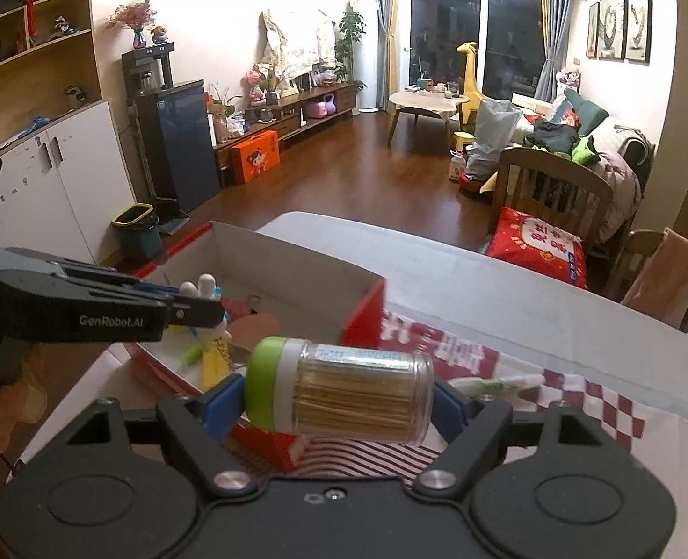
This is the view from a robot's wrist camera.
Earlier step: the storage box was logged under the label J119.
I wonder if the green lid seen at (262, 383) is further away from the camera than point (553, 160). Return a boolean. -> False
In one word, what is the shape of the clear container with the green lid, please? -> Cylindrical
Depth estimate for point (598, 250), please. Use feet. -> About 5 ft
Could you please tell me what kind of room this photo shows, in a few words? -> A home living and dining area
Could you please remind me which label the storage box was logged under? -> The storage box was logged under the label J119.
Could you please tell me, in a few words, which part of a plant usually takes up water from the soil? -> The roots
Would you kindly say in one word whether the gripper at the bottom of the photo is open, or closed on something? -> Closed
